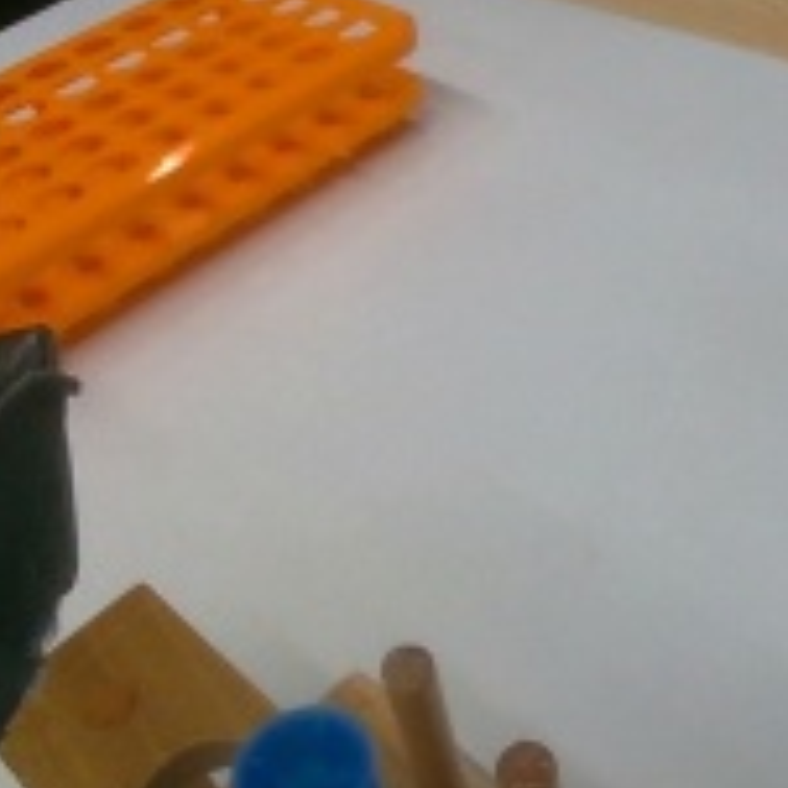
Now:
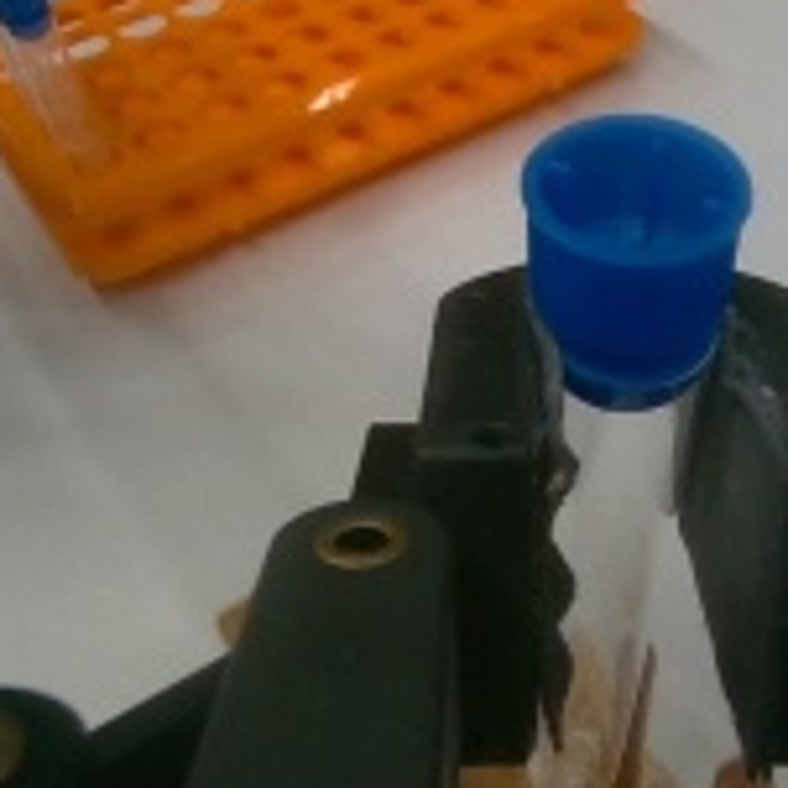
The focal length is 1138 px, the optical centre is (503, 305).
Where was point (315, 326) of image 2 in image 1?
[127, 427]
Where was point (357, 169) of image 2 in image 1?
[154, 268]
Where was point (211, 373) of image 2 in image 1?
hidden
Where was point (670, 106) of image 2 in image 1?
[459, 154]
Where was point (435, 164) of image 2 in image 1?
[236, 250]
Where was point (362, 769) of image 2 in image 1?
on the gripper
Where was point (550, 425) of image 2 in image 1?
moved
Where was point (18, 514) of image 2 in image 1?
out of view
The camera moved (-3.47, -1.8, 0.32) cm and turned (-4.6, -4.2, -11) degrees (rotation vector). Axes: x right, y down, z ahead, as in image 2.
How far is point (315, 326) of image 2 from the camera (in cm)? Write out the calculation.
In image 1: (127, 427)
Lens distortion: small
Corrected for the turn = (127, 427) rotated by (4.6, 4.2, 11) degrees = (211, 270)
Disparity in x = 211 - 315 = -104 px
Pixels from centre = 211 - 503 = -292 px
Depth = (focal length * move right - pixels from centre * move ahead) / disparity = (1138 * (-3.47) - (-292) * 0.32) / (-104) = (-3948.86 - (-93.44)) / (-104) = -3855.42 / (-104) = 37.1 cm
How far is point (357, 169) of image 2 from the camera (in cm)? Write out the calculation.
In image 1: (154, 268)
Lens distortion: small
Corrected for the turn = (154, 268) rotated by (4.6, 4.2, 11) degrees = (262, 121)
Disparity in x = 262 - 357 = -95 px
Pixels from centre = 262 - 503 = -241 px
Depth = (focal length * move right - pixels from centre * move ahead) / disparity = (1138 * (-3.47) - (-241) * 0.32) / (-95) = (-3948.86 - (-77.12)) / (-95) = -3871.74 / (-95) = 40.8 cm
